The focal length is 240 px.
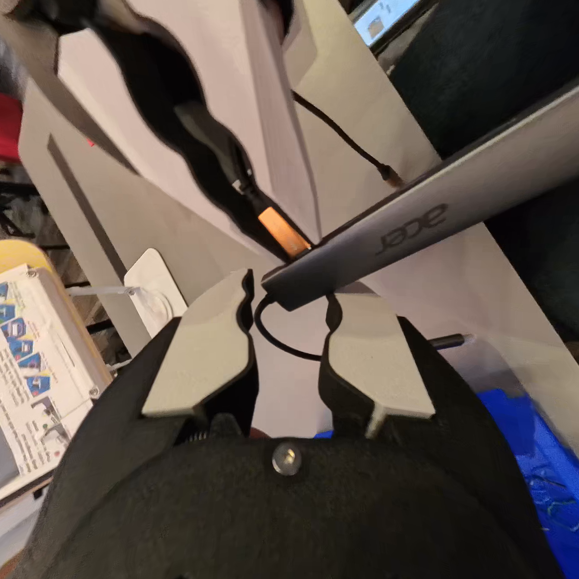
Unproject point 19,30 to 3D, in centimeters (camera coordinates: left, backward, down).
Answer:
(9.1, -8.2, -8.8)

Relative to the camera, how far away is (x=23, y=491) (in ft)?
1.052

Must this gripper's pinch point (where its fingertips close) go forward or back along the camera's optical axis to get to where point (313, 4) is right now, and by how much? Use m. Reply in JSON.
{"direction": "forward", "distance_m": 0.111}

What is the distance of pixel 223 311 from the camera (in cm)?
9.4

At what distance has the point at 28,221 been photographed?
2481 mm

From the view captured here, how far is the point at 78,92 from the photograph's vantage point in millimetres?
85

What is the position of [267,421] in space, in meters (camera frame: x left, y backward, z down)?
(0.041, -0.447, 0.243)

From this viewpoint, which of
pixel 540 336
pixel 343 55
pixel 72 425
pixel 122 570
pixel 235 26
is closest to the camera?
pixel 122 570

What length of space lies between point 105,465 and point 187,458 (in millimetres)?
19

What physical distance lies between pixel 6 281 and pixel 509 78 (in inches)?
25.95

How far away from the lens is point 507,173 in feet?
0.204

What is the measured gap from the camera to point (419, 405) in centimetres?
6.2

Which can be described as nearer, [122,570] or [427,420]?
[122,570]

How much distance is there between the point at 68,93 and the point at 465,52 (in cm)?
34.4

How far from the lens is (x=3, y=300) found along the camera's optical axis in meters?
0.348

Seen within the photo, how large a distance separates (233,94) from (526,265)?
1.099ft

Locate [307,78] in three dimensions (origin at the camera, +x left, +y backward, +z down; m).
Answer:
(-0.020, -0.274, -0.237)

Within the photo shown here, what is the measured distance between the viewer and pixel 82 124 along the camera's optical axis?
0.092 m

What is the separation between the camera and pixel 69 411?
34.2 centimetres

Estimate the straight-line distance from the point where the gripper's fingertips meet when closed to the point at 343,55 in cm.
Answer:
26.3

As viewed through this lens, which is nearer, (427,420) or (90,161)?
(427,420)

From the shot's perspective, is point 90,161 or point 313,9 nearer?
point 313,9

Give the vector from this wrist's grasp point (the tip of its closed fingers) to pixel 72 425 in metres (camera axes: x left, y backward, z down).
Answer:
(0.305, -0.198, 0.202)

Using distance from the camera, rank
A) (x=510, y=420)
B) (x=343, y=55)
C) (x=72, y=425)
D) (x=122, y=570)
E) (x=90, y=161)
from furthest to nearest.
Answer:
(x=90, y=161)
(x=72, y=425)
(x=343, y=55)
(x=510, y=420)
(x=122, y=570)

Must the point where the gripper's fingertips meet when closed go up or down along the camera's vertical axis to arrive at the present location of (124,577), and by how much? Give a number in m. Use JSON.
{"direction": "down", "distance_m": 0.053}

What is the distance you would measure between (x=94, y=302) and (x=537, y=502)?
9.254ft

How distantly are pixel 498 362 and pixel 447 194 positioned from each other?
0.894ft
